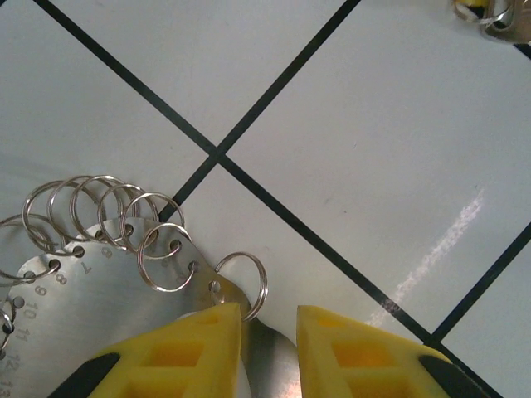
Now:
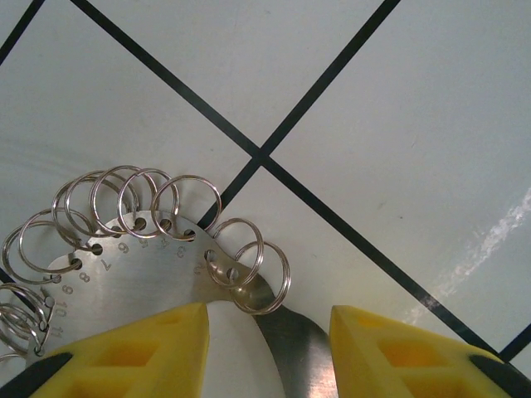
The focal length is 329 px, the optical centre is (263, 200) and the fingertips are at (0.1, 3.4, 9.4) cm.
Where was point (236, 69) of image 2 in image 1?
[196, 73]
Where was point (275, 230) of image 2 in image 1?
[230, 225]
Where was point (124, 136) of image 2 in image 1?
[85, 134]
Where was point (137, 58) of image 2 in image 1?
[99, 59]
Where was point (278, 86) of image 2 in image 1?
[234, 90]
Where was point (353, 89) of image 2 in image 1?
[302, 95]
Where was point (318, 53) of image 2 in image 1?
[271, 62]
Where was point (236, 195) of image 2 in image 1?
[192, 191]
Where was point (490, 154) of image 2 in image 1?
[422, 154]
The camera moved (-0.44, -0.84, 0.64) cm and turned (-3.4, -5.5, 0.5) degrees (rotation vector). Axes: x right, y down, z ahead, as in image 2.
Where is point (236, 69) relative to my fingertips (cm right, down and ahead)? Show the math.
Match in image 1: (196, 73)
Lens distortion: small
Without the rotation = (196, 73) rotated by (3.4, 5.5, -0.5) degrees = (226, 53)
Disparity in y = 53 - 69 = -16 px
Pixels from centre = 53 - 200 = -147 px
Depth = (focal length · move down - pixels from centre · move ahead) / disparity = (329 · (-0.84) - (-147) · 0.64) / (-16) = (-276.36 - (-94.08)) / (-16) = -182.28 / (-16) = 11.4 cm
Right of the camera = (x - centre x) · depth / focal length = (236 - 263) · 11.4 / 329 = -0.9 cm
Down from the camera = (y - centre y) · depth / focal length = (69 - 200) · 11.4 / 329 = -4.5 cm
From the fingertips = (right, down, depth) - fingertips = (-0.9, -4.5, 11.4) - (0.1, 3.4, 9.4) = (-1.0, -7.9, 2.0) cm
Between the fingers? no
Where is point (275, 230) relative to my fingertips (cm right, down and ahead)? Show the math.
Match in image 1: (230, 225)
Lens distortion: small
Without the rotation = (230, 225) rotated by (3.4, 5.5, -0.5) degrees = (262, 205)
Disparity in y = 205 - 230 = -25 px
Pixels from centre = 205 - 200 = 5 px
Depth = (focal length · move down - pixels from centre · move ahead) / disparity = (329 · (-0.84) - 5 · 0.64) / (-25) = (-276.36 - 3.2) / (-25) = -279.56 / (-25) = 11.2 cm
Right of the camera = (x - centre x) · depth / focal length = (275 - 263) · 11.2 / 329 = 0.4 cm
Down from the camera = (y - centre y) · depth / focal length = (230 - 200) · 11.2 / 329 = 1.0 cm
From the fingertips = (right, down, depth) - fingertips = (0.4, 1.0, 11.2) - (0.1, 3.4, 9.4) = (0.3, -2.4, 1.8) cm
Between the fingers? no
